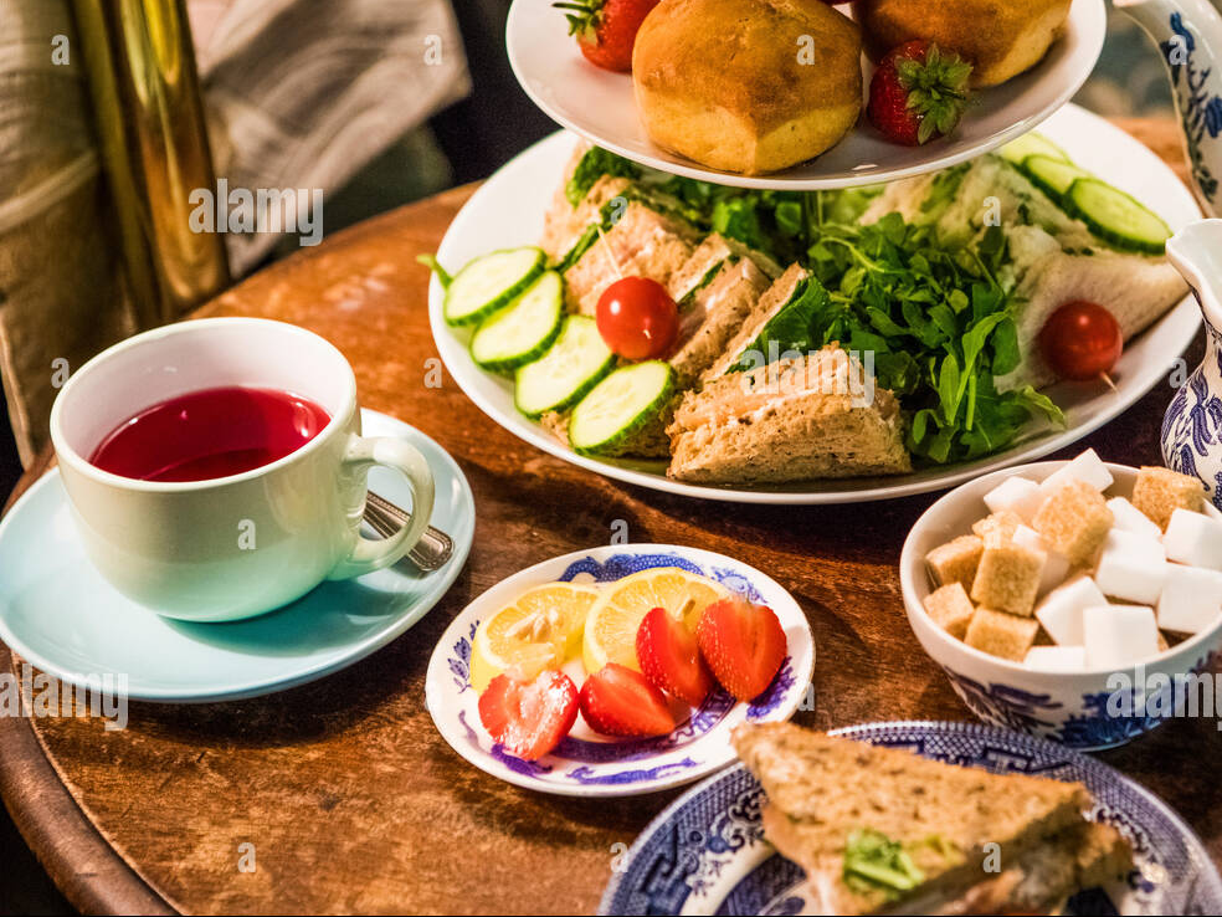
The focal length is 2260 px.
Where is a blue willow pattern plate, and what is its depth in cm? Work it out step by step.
Location: (764, 881)
Edges: (624, 857), (1180, 823)
Apparent size = √((1180 − 624)² + (857 − 823)²) = 557 px
Real size ≈ 15.0 cm
Depth = focal length × real size / apparent size = 2260 × 15.0 / 557 = 60.9 cm
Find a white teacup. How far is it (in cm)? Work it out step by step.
Location: (231, 511)
Edges: (50, 434), (429, 521)
Apparent size = √((429 − 50)² + (521 − 434)²) = 389 px
Real size ≈ 11.6 cm
Depth = focal length × real size / apparent size = 2260 × 11.6 / 389 = 67.4 cm
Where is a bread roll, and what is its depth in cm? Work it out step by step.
Location: (746, 73)
Edges: (633, 63), (862, 85)
Apparent size = √((862 − 633)² + (85 − 63)²) = 230 px
Real size ≈ 7.2 cm
Depth = focal length × real size / apparent size = 2260 × 7.2 / 230 = 70.7 cm
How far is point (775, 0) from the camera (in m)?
0.708
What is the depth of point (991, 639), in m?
0.641
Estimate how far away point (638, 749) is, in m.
0.652
